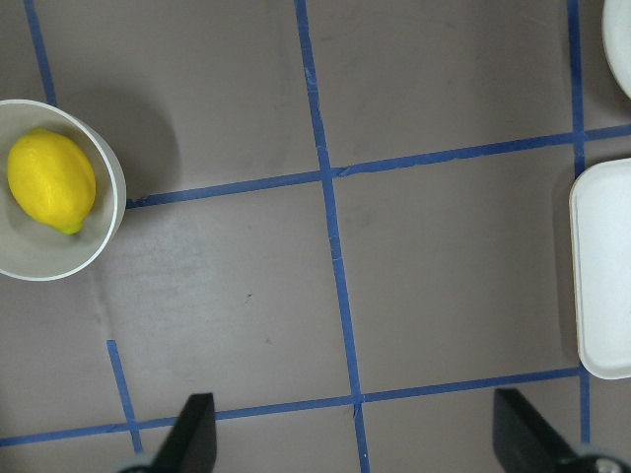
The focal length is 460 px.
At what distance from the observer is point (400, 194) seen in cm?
43.9

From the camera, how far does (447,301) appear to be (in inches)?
18.13

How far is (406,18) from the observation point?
1.332ft

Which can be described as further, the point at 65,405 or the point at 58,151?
the point at 65,405

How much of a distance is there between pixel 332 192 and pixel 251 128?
0.318ft

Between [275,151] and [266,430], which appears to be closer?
[275,151]

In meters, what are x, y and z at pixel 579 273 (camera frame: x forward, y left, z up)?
(0.448, -0.256, -0.036)

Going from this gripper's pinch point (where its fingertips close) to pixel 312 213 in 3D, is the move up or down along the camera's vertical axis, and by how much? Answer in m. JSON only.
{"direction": "up", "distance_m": 0.080}

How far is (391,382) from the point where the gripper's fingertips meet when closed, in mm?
341

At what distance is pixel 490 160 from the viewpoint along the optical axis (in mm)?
431

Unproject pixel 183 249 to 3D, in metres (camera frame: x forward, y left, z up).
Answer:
(0.456, 0.133, -0.013)

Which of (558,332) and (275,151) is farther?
(558,332)

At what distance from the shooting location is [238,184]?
0.441 meters

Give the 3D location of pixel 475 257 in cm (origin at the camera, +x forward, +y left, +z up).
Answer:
(45.1, -15.5, -2.1)

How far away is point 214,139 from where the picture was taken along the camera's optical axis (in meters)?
0.432

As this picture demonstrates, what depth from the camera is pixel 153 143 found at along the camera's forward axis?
1.427 feet

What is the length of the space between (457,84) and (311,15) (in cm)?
14.6

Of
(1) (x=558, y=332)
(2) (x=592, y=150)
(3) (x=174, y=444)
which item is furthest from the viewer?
(1) (x=558, y=332)

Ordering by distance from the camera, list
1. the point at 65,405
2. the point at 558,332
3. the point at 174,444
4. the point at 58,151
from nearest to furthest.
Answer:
1. the point at 174,444
2. the point at 58,151
3. the point at 558,332
4. the point at 65,405

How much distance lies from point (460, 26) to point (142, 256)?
37.0 centimetres

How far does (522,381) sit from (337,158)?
301mm

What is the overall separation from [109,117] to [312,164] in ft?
0.640

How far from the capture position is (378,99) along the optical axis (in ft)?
1.382

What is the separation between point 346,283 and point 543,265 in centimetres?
19.4

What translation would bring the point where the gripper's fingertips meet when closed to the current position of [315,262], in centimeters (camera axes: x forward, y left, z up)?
(29.5, 1.3, 3.2)

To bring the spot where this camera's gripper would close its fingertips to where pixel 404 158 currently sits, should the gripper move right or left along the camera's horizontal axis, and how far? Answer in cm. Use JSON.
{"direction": "right", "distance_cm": 7.0}

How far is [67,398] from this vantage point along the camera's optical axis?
1.620 feet
